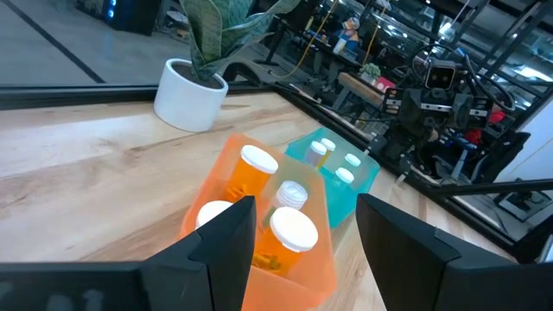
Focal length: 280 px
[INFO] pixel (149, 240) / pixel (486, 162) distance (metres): 2.69
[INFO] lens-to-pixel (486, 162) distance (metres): 2.25
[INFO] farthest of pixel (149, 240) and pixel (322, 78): pixel (322, 78)
